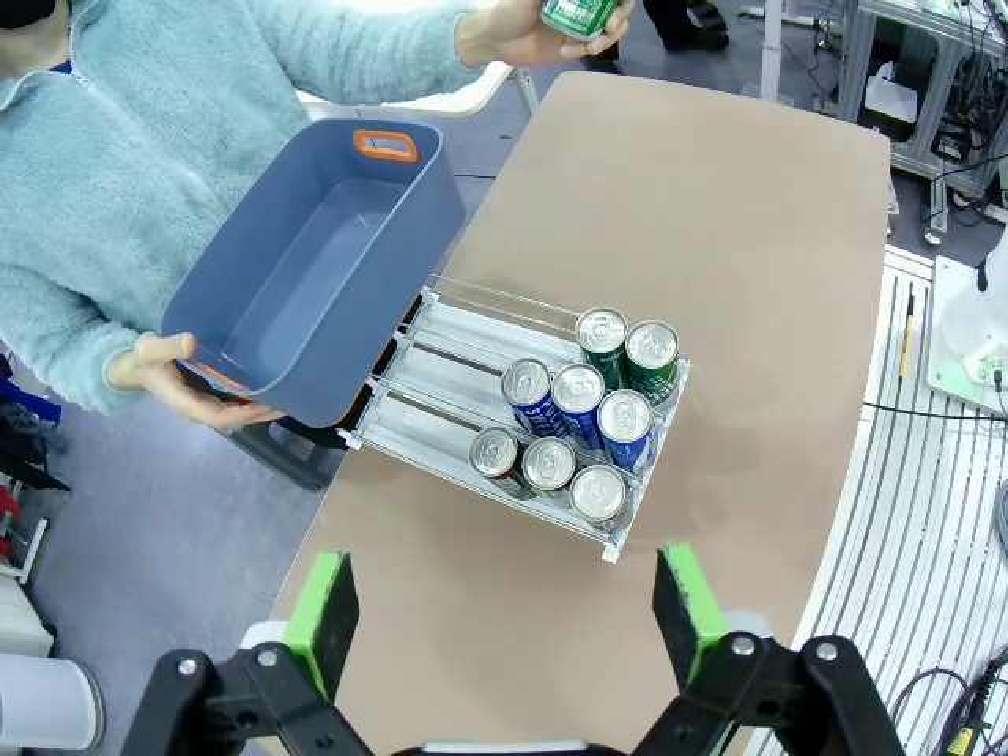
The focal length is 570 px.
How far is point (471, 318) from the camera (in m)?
0.758
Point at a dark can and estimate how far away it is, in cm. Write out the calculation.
Position in the image: (578, 386)
Endpoints: (558, 407), (597, 407)
Apparent span = 597 - 558 = 39 px
Actual span ≈ 3.7 cm
Distance = focal length × actual span / apparent span = 570 × 3.7 / 39 = 54.1 cm
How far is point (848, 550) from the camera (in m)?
0.642
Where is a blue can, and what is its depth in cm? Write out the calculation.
Position in the image: (526, 392)
Endpoints: (514, 408), (551, 395)
Apparent span = √((551 - 514)² + (408 - 395)²) = 39 px
Actual span ≈ 3.8 cm
Distance = focal length × actual span / apparent span = 570 × 3.8 / 39 = 55.5 cm
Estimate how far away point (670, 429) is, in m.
0.640
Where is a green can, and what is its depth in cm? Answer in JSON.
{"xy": [589, 22], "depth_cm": 37.9}
